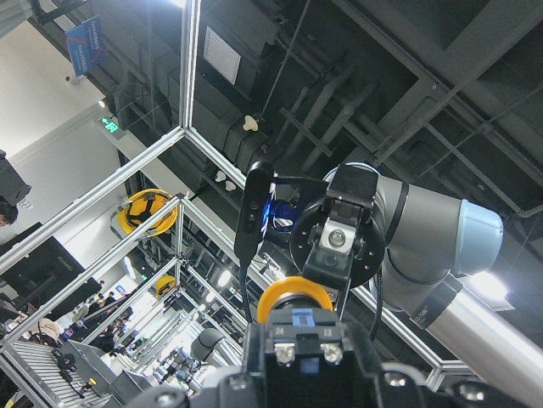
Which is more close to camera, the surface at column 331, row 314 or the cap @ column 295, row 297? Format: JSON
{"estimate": "surface at column 331, row 314"}
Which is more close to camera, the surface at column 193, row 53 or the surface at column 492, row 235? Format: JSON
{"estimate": "surface at column 492, row 235"}
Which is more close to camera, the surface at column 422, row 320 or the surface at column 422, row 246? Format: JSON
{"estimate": "surface at column 422, row 246"}
